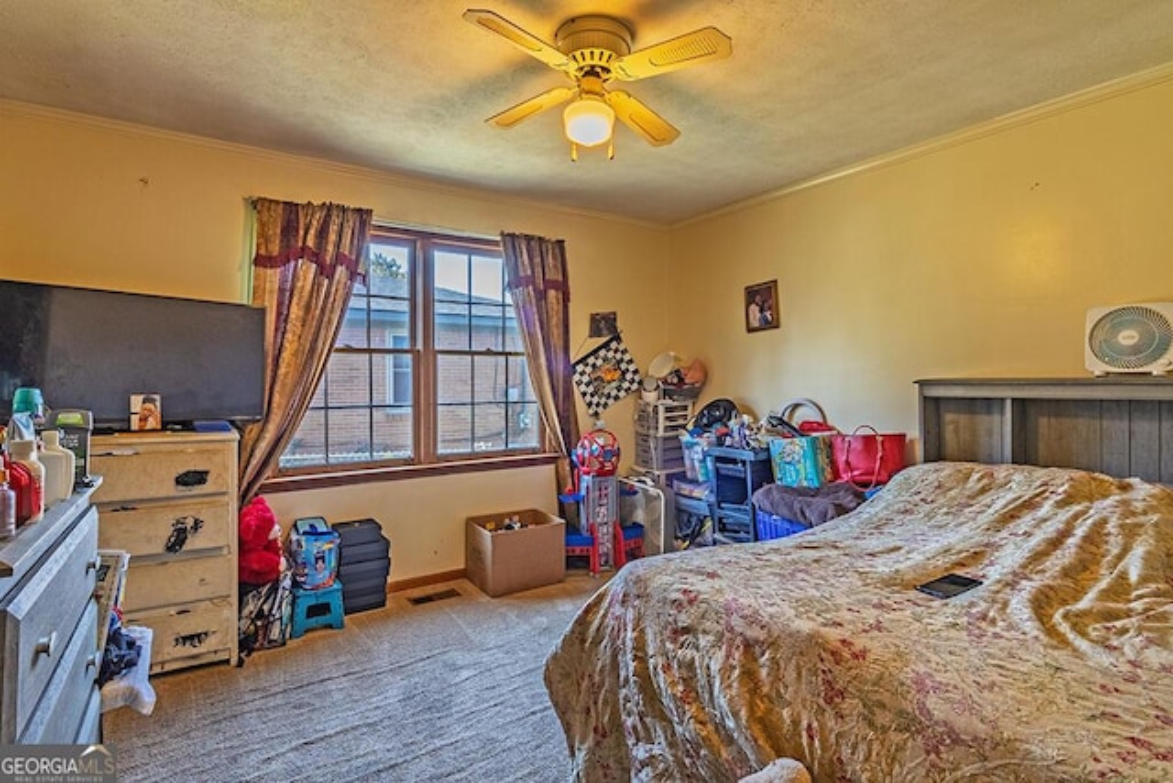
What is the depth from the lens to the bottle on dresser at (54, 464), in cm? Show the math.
Opposite edges: (52, 430), (61, 501)
True size across the view ≈ 15.9 cm
Apparent size = √((61 - 52)² + (501 - 430)²) = 72 px
Focal length ≈ 610 px
Distance = focal length · true size / apparent size = 610 · 15.9 / 72 = 134.7 cm
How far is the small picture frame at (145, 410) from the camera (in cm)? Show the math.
Opposite edges: (145, 393), (145, 431)
True size across the view ≈ 16.8 cm
Apparent size = 431 - 393 = 38 px
Distance = focal length · true size / apparent size = 610 · 16.8 / 38 = 269.7 cm
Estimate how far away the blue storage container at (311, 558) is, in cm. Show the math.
Opposite edges: (313, 516), (313, 590)
True size across the view ≈ 36.9 cm
Apparent size = 590 - 516 = 74 px
Distance = focal length · true size / apparent size = 610 · 36.9 / 74 = 304.2 cm
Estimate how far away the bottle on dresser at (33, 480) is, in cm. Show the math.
Opposite edges: (24, 439), (31, 522)
True size across the view ≈ 15.8 cm
Apparent size = √((31 - 24)² + (522 - 439)²) = 83 px
Distance = focal length · true size / apparent size = 610 · 15.8 / 83 = 116.1 cm
